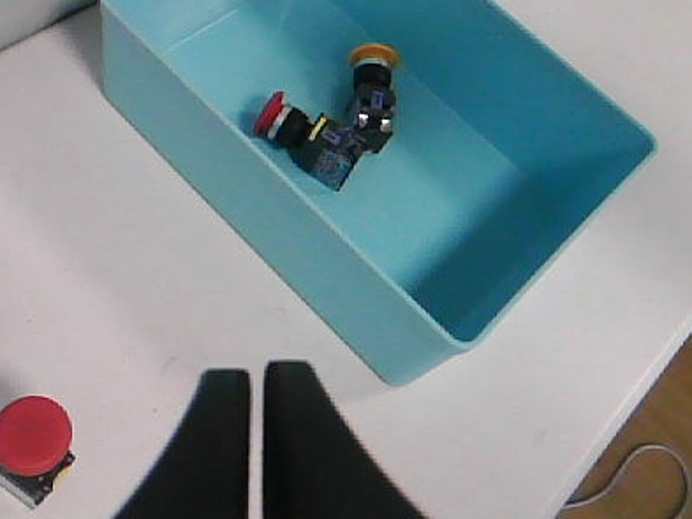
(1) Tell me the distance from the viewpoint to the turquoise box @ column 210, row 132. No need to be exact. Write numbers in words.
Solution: fifty-two centimetres
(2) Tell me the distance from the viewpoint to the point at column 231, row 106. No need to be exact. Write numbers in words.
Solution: sixty-two centimetres
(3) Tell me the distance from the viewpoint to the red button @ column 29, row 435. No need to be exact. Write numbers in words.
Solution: forty-one centimetres
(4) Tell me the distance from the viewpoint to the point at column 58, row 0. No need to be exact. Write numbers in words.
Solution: fifty-eight centimetres
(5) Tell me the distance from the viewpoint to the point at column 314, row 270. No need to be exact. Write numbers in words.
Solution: fifty-three centimetres
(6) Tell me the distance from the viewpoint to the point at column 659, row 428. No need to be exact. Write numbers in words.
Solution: one hundred forty-seven centimetres
